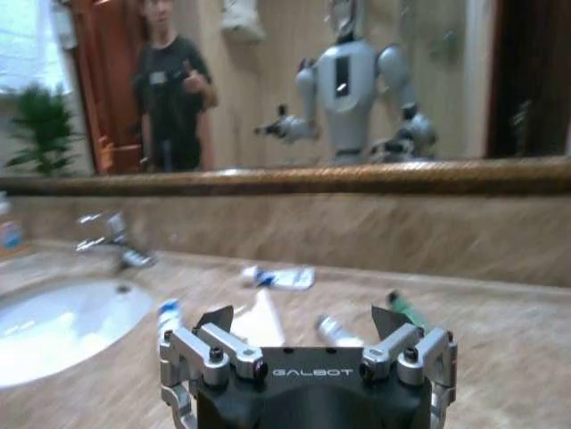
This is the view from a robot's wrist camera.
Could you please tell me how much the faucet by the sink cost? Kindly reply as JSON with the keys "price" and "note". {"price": null, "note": "The photo can't show what the faucet cost, so I can't tell."}
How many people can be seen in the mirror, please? One person
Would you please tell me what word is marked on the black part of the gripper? GALBOT
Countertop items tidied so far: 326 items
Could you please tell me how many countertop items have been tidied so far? So far, 326 items have been tidied.
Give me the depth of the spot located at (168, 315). Relative to the camera, the spot located at (168, 315) sits at a depth of 48.9 cm.
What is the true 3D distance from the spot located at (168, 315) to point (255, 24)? In the real scene, the spot located at (168, 315) and point (255, 24) are separated by 245.8 cm, point to point.
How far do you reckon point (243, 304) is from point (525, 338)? The Euclidean distance from point (243, 304) to point (525, 338) measures 46.3 cm.
